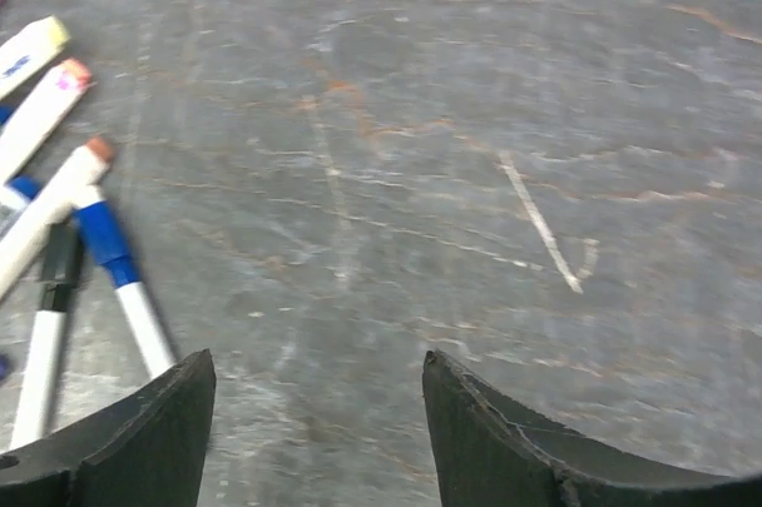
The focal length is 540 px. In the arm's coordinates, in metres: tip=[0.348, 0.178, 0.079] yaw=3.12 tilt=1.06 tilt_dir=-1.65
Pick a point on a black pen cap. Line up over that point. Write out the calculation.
Black pen cap: at (62, 263)
Where the gripper would land: (301, 372)
Gap right in the image ≈ -0.091 m
Gap up in the image ≈ 0.040 m
Image right, in the arm's axes = (cos(yaw), sin(yaw)) = (cos(3.12), sin(3.12)) = (-1.000, 0.022)
Image up, in the arm's axes = (-sin(yaw), cos(yaw)) = (-0.022, -1.000)
Move = gap right × image right + gap up × image up = -0.091 × (-1.000, 0.022) + 0.040 × (-0.022, -1.000) = (0.090, -0.042) m
Target = tip + move = (0.348, 0.178) + (0.090, -0.042) = (0.438, 0.136) m
Distance to move = √(0.090² + (-0.042)²) = 0.099 m
Already lined up (within 0.02 m)? 0.099 ≥ 0.02, so no
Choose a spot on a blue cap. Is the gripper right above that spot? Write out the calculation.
Blue cap: at (21, 184)
Where the gripper would land: (301, 372)
Gap right in the image ≈ -0.110 m
Gap up in the image ≈ 0.071 m
Image right, in the arm's axes = (cos(yaw), sin(yaw)) = (cos(3.12), sin(3.12)) = (-1.000, 0.022)
Image up, in the arm's axes = (-sin(yaw), cos(yaw)) = (-0.022, -1.000)
Move = gap right × image right + gap up × image up = -0.110 × (-1.000, 0.022) + 0.071 × (-0.022, -1.000) = (0.108, -0.073) m
Target = tip + move = (0.348, 0.178) + (0.108, -0.073) = (0.456, 0.105) m
Distance to move = √(0.108² + (-0.073)²) = 0.130 m
Lined up (within 0.02 m)? 0.130 ≥ 0.02, so no
